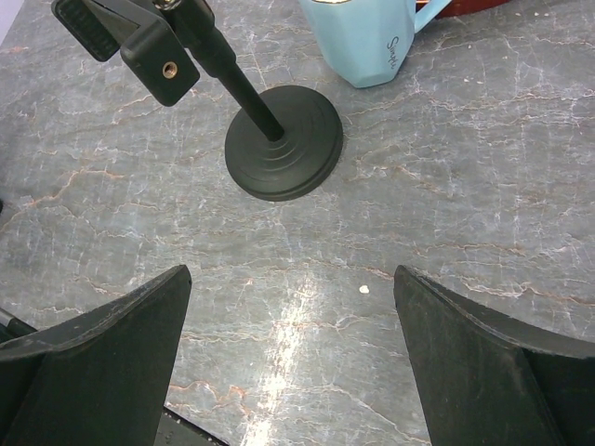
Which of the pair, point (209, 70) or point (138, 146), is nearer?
point (209, 70)

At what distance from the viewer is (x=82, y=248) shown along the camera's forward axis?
38.8cm

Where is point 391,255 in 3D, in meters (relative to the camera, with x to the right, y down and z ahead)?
(0.075, 0.025, 0.282)

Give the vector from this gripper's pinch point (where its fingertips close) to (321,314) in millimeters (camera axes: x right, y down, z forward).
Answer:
(22, 51, 139)

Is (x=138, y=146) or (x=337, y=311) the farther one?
(x=138, y=146)

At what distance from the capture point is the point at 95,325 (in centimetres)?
8.7

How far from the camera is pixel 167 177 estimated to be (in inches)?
14.79

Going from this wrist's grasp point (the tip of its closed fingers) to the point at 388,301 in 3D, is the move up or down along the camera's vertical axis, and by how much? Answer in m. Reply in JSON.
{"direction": "down", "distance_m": 0.038}

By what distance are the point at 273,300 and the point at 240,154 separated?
0.444 feet

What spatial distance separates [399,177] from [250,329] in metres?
0.176

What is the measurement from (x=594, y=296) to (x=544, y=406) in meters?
0.232

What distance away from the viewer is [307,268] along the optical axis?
302 mm

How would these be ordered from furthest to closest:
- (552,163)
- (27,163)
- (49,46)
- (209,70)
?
(49,46)
(27,163)
(552,163)
(209,70)

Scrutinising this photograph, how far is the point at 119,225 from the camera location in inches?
14.95

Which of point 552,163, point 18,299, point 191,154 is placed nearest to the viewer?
point 552,163

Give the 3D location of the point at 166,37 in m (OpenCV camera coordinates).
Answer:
(-0.056, -0.080, 0.155)

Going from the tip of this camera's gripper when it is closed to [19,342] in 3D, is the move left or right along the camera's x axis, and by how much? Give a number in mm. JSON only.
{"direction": "left", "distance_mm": 58}

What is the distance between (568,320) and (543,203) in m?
0.081

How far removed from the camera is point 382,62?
0.928 ft

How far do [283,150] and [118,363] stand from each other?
0.250 meters

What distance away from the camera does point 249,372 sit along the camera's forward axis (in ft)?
0.963

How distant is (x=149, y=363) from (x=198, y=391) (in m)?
0.221

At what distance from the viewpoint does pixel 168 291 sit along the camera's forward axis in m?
0.125

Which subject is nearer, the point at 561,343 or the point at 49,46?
the point at 561,343

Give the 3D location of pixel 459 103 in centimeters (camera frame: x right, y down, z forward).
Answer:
(13.5, -9.9, 29.7)

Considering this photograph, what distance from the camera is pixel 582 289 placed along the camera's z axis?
23.7 cm

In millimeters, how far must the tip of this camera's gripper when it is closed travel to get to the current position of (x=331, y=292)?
148
